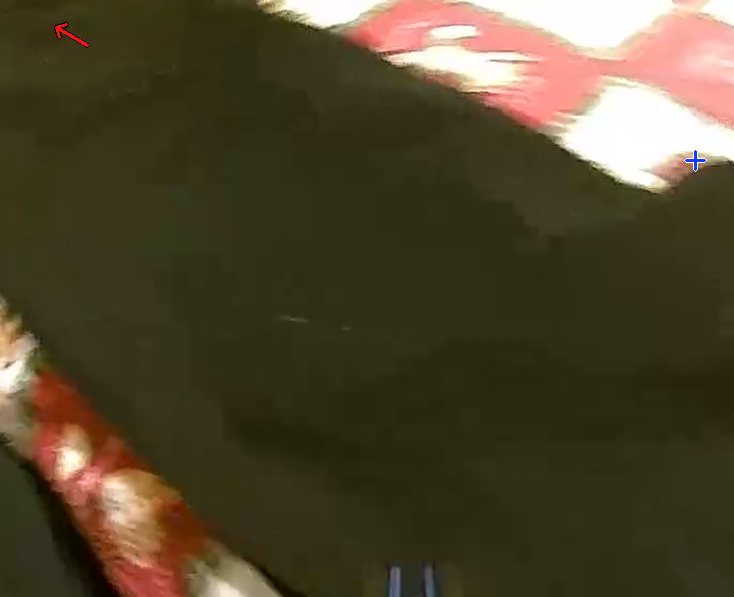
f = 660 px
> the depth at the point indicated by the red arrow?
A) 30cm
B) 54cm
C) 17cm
A) 30cm
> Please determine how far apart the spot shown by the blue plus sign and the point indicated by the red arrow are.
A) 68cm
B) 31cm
B) 31cm
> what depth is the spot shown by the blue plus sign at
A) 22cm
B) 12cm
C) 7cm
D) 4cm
A) 22cm
